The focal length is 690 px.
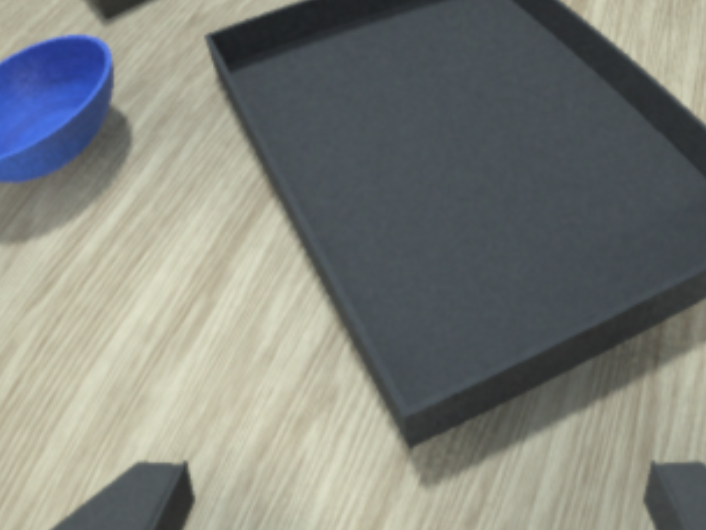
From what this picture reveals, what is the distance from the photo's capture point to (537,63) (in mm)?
346

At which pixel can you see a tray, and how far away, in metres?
(486, 180), 0.298 metres

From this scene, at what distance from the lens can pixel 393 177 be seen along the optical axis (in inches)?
12.03

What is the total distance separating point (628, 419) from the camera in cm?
22.4

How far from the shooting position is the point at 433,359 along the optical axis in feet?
0.811

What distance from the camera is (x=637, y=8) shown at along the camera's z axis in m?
0.378

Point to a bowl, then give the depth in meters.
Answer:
(31,110), 0.377 meters

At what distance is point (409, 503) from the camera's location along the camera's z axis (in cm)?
21.8

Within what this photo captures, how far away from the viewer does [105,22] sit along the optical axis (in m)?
0.445
